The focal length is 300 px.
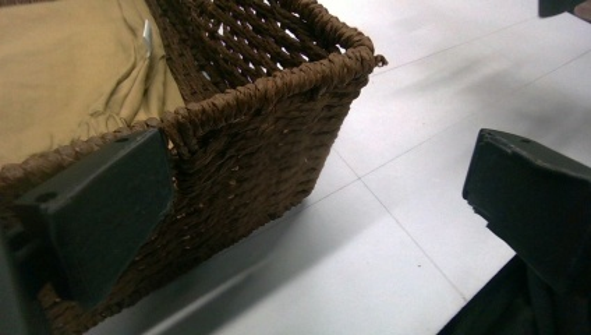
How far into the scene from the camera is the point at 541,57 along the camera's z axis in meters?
0.403

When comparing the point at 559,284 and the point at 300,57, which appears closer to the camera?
the point at 559,284

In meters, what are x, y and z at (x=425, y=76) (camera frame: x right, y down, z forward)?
(0.145, -0.102, 0.335)

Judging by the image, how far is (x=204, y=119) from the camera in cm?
9.1

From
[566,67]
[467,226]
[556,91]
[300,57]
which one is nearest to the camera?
[300,57]

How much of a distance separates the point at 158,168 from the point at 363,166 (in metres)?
0.193

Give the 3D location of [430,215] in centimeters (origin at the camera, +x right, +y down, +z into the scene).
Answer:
(10.1, 3.6, 22.6)

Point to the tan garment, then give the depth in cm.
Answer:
(62,76), 22.2 cm

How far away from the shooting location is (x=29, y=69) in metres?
0.214

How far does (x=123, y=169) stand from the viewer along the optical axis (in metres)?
0.062

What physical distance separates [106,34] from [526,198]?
0.312 meters

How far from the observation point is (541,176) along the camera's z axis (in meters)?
0.067

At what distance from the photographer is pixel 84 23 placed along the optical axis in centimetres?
26.0

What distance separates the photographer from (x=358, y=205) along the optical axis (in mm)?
222

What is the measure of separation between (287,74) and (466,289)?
185 millimetres

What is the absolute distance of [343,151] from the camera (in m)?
0.252

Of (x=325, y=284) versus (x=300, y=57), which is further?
(x=325, y=284)
